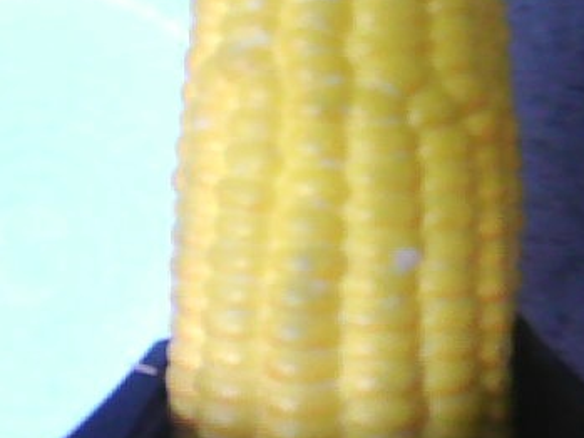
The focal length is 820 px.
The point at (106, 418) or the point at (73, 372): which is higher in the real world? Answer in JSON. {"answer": "point at (106, 418)"}
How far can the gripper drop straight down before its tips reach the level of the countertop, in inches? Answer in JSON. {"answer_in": 3.4}
